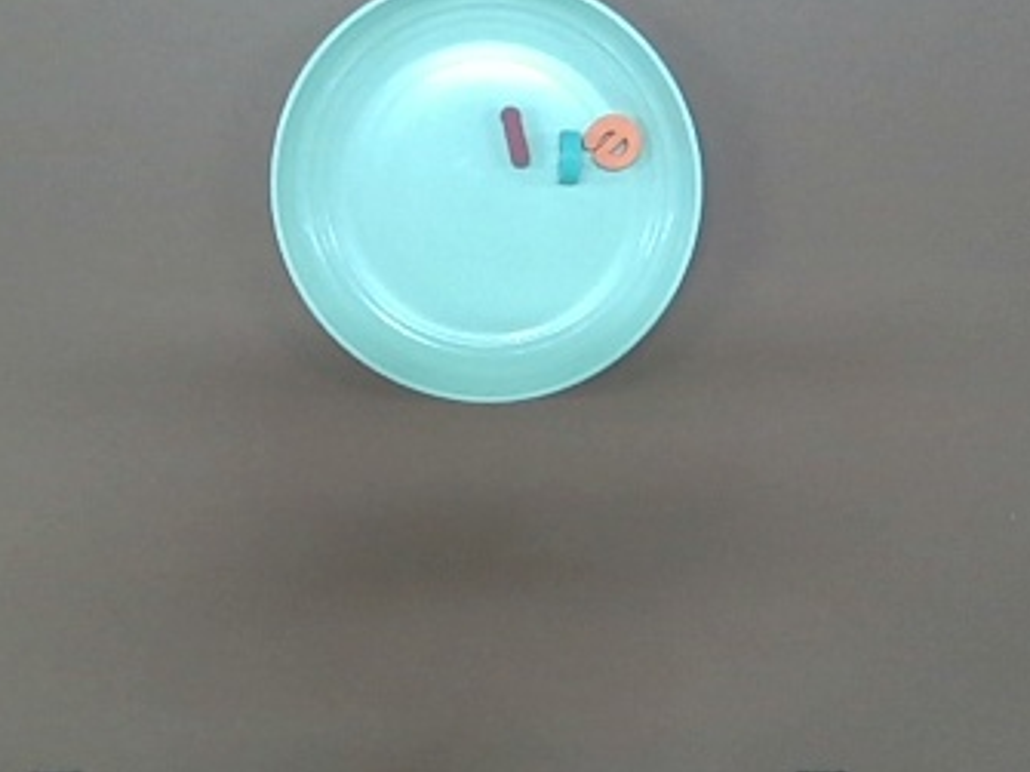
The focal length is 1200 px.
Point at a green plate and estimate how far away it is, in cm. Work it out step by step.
Position in the image: (419, 232)
Edge pixels: (272, 186), (702, 186)
Size in pixels = 702 − 272 = 430 px
Physical size ≈ 19.7 cm
Distance from the camera = focal length × physical size / size in pixels = 1200 × 19.7 / 430 = 55.0 cm
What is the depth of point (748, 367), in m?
0.588
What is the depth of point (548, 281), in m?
0.571
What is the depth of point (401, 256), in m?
0.569
